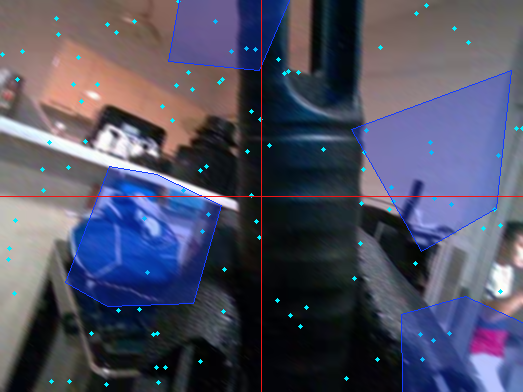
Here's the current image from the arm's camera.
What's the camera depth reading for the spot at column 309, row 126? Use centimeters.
5.8 centimetres

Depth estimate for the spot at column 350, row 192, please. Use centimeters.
6.2 centimetres

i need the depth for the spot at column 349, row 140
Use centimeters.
6.1 centimetres

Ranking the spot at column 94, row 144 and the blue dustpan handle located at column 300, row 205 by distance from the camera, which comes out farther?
the spot at column 94, row 144

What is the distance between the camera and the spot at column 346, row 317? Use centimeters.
6.2 centimetres

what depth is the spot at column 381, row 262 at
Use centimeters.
6.9 centimetres

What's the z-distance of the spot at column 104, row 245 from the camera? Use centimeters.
90.2 centimetres

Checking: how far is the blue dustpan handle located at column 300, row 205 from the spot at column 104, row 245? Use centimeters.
96.1 centimetres

